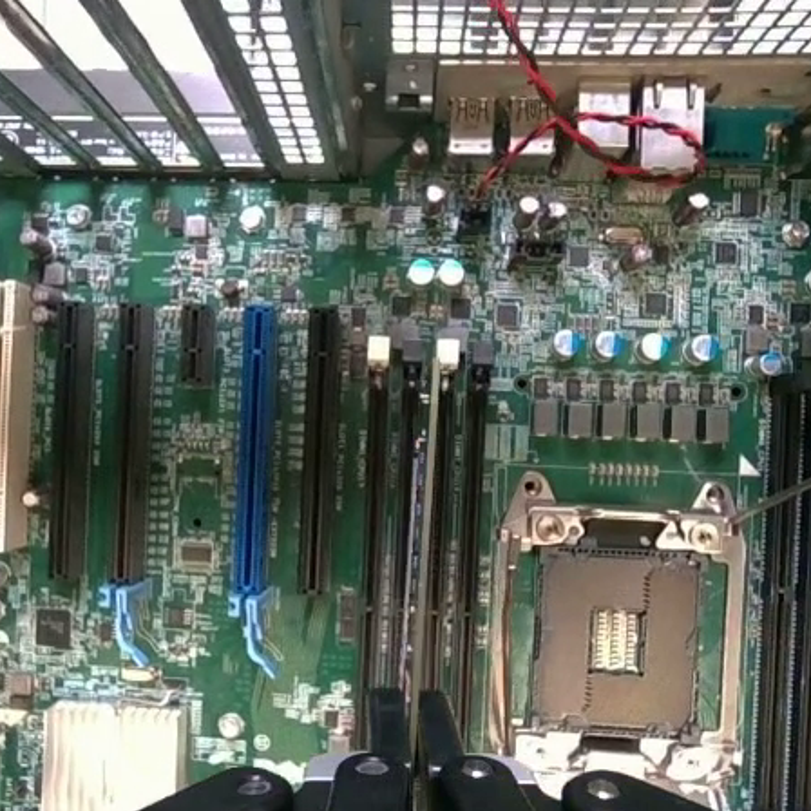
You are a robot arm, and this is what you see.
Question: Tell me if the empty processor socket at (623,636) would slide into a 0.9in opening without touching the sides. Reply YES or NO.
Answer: NO

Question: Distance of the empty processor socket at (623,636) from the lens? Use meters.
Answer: 0.224m

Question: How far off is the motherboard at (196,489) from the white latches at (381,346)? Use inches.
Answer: 3.1in

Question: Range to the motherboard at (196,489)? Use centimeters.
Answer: 23.4cm

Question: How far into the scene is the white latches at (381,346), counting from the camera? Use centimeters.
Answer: 21.1cm

